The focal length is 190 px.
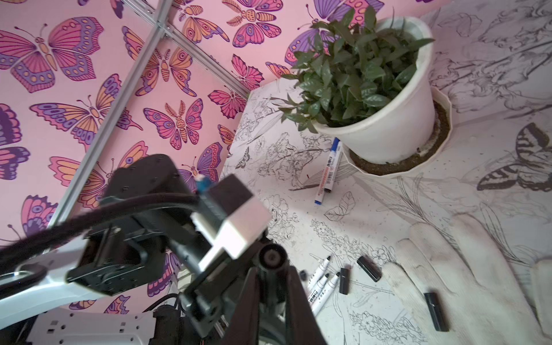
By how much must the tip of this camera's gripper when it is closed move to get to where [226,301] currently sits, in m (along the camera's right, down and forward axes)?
(-0.035, 0.053, 0.066)

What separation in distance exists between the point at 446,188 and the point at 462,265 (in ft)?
0.297

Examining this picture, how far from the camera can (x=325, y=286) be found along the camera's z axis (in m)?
0.322

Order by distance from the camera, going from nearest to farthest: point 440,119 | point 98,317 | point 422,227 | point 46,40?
point 422,227
point 440,119
point 98,317
point 46,40

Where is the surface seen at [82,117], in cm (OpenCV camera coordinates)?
(-55.9, -13.9, 57.5)

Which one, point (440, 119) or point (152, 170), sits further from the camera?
point (440, 119)

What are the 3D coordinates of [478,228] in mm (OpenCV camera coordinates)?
(243, 66, 227)

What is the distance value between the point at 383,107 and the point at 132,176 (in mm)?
275

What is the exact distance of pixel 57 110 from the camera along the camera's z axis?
544mm

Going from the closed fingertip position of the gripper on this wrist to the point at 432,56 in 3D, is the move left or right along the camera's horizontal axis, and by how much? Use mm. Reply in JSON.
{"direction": "right", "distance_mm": 168}

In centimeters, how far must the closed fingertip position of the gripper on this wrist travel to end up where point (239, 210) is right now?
4.9

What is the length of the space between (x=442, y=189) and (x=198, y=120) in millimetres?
767

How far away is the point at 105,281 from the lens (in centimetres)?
20.9

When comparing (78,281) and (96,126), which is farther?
(96,126)

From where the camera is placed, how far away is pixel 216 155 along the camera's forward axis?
0.837 meters

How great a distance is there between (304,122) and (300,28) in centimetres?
39.3

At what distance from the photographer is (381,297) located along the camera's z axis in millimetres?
272

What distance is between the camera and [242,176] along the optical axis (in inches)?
25.62

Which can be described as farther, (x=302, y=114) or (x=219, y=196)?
(x=302, y=114)

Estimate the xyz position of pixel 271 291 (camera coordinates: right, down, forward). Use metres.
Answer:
(0.000, 0.048, 0.079)

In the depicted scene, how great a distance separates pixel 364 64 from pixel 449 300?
0.269 meters

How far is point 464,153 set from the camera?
26.4cm

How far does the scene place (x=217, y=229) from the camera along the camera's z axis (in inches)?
5.48

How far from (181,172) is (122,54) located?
404mm

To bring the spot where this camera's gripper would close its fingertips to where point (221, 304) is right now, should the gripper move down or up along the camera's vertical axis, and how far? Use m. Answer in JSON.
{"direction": "down", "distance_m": 0.059}

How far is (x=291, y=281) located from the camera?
0.080 metres

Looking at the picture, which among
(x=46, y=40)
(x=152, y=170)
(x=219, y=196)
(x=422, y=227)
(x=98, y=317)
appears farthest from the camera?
(x=46, y=40)
